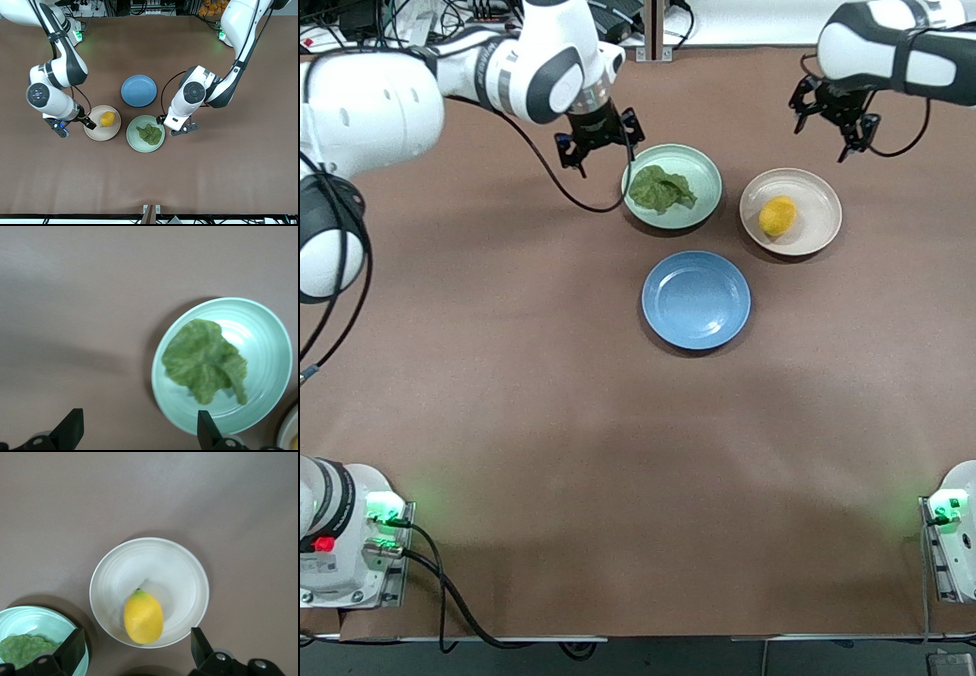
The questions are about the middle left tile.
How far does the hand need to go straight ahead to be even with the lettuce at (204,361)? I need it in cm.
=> about 9.3 centimetres
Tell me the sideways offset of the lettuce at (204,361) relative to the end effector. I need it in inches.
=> 3.1 inches right
